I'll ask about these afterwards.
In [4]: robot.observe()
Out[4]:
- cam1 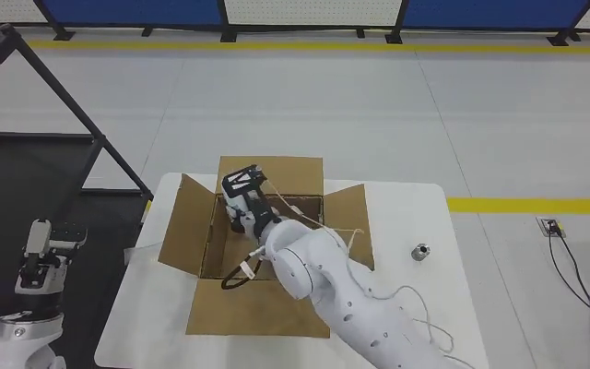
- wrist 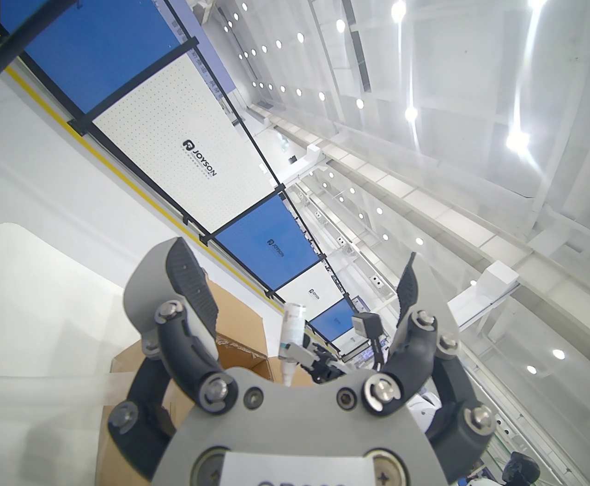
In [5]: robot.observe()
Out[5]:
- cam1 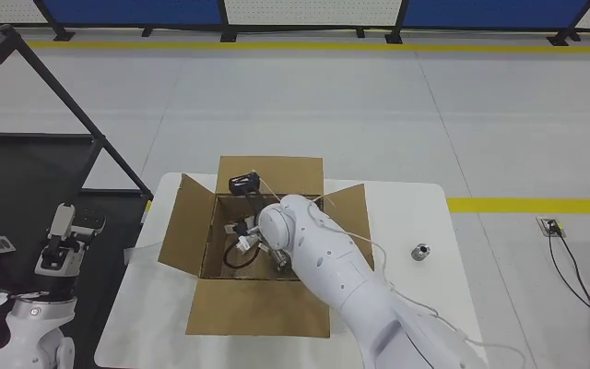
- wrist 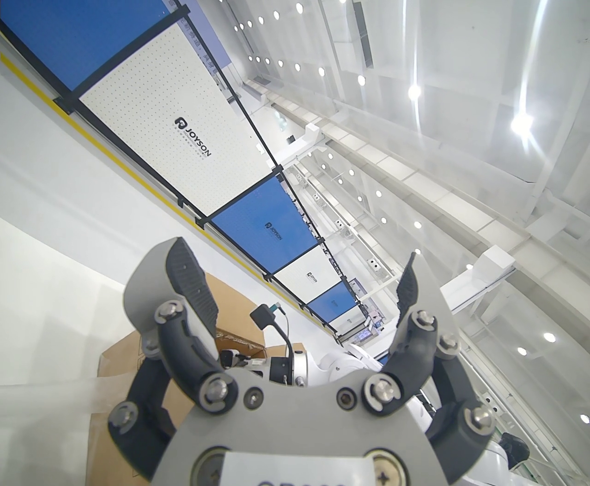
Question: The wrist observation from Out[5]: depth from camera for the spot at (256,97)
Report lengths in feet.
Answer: approximately 30 feet

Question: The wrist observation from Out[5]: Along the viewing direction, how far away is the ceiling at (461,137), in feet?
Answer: approximately 15 feet

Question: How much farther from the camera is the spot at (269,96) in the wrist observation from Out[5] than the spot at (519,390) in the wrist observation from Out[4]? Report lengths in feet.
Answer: 12 feet

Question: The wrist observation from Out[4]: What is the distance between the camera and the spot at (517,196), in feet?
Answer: approximately 14 feet

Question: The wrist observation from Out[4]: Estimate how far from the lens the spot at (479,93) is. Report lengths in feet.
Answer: approximately 12 feet

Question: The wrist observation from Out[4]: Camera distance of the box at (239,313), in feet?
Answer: approximately 2 feet

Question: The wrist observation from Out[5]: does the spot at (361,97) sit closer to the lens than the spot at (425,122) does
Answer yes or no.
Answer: no

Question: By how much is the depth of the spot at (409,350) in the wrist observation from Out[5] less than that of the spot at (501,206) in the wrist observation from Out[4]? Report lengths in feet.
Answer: 15 feet

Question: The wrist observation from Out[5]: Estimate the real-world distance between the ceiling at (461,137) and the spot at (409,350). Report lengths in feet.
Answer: approximately 21 feet

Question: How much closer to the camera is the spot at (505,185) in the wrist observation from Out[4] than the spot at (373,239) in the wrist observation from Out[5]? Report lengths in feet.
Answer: 12 feet

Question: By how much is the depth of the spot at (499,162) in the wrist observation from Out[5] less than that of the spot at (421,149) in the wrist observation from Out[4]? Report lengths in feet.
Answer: 4 feet

